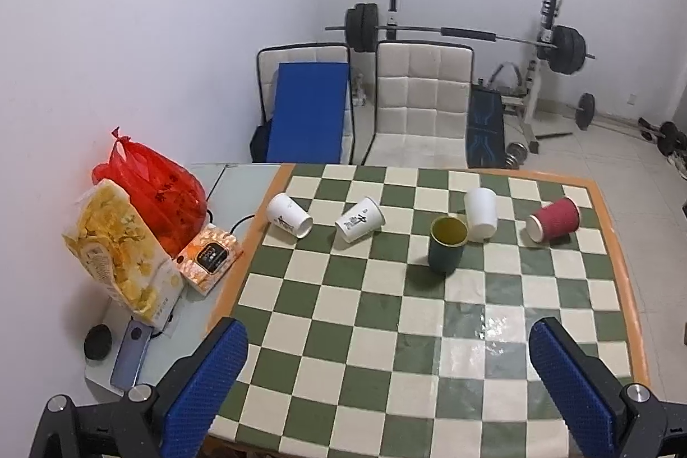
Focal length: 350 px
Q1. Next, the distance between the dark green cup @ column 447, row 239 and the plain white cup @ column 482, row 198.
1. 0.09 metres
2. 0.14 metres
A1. 2. 0.14 metres

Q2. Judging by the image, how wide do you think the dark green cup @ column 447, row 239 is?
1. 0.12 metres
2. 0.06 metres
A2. 2. 0.06 metres

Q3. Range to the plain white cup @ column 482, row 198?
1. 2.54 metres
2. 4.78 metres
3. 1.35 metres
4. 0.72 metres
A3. 4. 0.72 metres

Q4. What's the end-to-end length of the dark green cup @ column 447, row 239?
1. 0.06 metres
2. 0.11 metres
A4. 2. 0.11 metres

